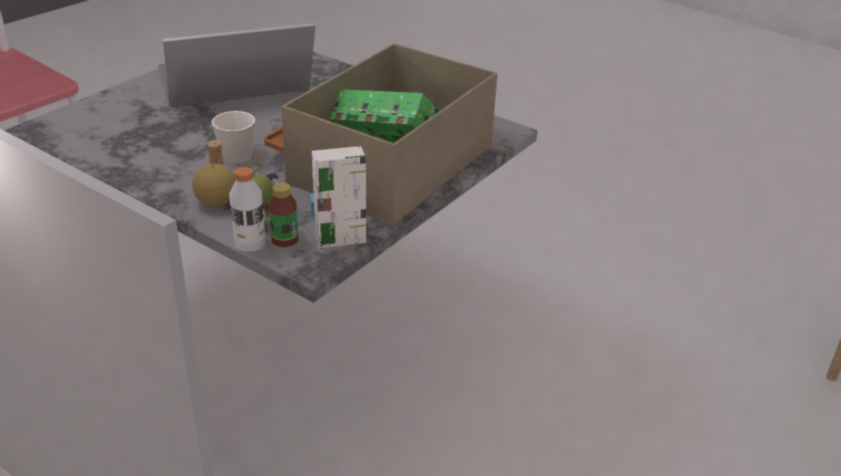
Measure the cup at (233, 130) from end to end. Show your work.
Real size ≈ 11.2 cm
Endpoints: (233, 111), (233, 163)
Size in pixels = 163 − 111 = 52 px
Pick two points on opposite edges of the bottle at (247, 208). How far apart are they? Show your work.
Real size ≈ 5.5 cm
Endpoints: (231, 210), (262, 207)
Size in pixels = √((262 − 231)² + (210 − 207)²) = 31 px
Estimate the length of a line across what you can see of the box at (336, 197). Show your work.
Real size ≈ 8.9 cm
Endpoints: (314, 198), (365, 196)
Size in pixels = √((365 − 314)² + (198 − 196)²) = 51 px
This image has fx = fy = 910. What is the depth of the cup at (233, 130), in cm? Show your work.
Depth = focal length × real size ÷ size in pixels = 910 × 11.2 ÷ 52 = 196.0 cm
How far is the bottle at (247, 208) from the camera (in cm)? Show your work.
Depth = focal length × real size ÷ size in pixels = 910 × 5.5 ÷ 31 = 161.5 cm
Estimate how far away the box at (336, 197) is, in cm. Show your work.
Depth = focal length × real size ÷ size in pixels = 910 × 8.9 ÷ 51 = 158.8 cm
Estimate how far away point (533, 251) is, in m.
2.895
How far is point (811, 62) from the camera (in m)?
4.199
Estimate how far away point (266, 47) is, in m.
2.007
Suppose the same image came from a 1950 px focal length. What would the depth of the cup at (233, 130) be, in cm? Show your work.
Depth = focal length × real size ÷ size in pixels = 1950 × 11.2 ÷ 52 = 420.0 cm
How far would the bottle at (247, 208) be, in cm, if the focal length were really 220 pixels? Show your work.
Depth = focal length × real size ÷ size in pixels = 220 × 5.5 ÷ 31 = 39.0 cm
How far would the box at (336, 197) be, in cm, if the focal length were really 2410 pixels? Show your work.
Depth = focal length × real size ÷ size in pixels = 2410 × 8.9 ÷ 51 = 420.6 cm
